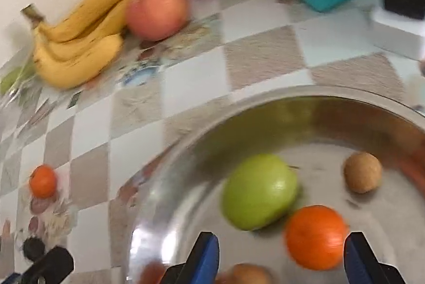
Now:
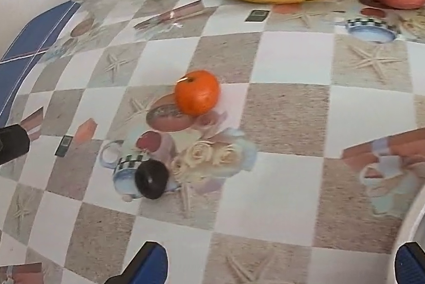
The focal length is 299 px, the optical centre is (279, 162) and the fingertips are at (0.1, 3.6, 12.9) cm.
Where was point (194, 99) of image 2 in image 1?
[38, 188]
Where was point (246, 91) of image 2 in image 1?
[69, 167]
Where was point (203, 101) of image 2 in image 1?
[42, 188]
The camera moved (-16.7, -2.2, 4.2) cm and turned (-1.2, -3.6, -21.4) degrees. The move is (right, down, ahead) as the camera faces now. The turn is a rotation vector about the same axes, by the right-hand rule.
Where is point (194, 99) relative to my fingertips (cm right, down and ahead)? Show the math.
Match in image 1: (38, 188)
Lens distortion: too large to triangulate
Depth by eye ≈ 21.2 cm
Right of the camera ≈ -6.2 cm
Down from the camera ≈ -4.7 cm
Offset = (right, down, depth) − fingertips = (-6.2, -4.7, 21.2) − (0.1, 3.6, 12.9) = (-6.3, -8.3, 8.3) cm
Between the fingers? no
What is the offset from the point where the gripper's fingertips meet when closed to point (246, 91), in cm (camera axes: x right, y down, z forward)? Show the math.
Match in image 1: (69, 167)
Lens distortion: too large to triangulate
Depth by eye ≈ 23.4 cm
Right of the camera = (x − centre x) × depth ÷ focal length = (246 − 279) × 23.4 ÷ 299 = -2.6 cm
Down from the camera = (y − centre y) × depth ÷ focal length = (91 − 162) × 23.4 ÷ 299 = -5.6 cm
Offset = (right, down, depth) − fingertips = (-2.6, -5.6, 23.4) − (0.1, 3.6, 12.9) = (-2.7, -9.2, 10.5) cm
Between the fingers? no
